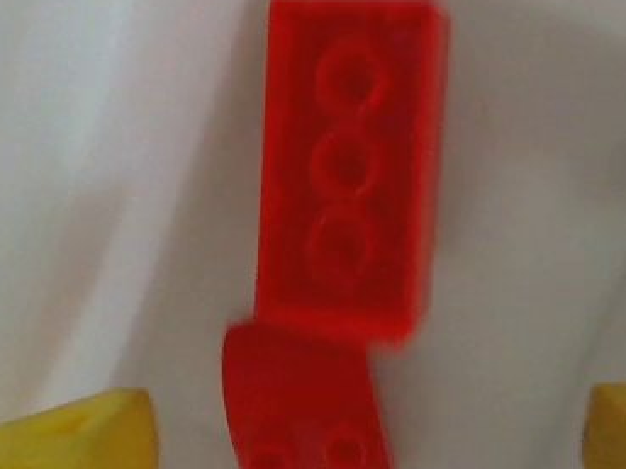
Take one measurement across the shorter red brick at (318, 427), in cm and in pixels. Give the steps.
Real size ≈ 3.1 cm
Edge pixels: (232, 444), (379, 416)
Size in pixels = sqrt((379 - 232)^2 + (444 - 416)^2) = 150 px
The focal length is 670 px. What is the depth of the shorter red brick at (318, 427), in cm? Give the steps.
Depth = focal length * real size / size in pixels = 670 * 3.1 / 150 = 13.8 cm
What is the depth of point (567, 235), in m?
0.153
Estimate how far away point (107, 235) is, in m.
0.153
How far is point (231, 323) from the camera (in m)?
0.153
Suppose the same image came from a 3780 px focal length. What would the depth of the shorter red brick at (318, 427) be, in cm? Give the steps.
Depth = focal length * real size / size in pixels = 3780 * 3.1 / 150 = 78.1 cm
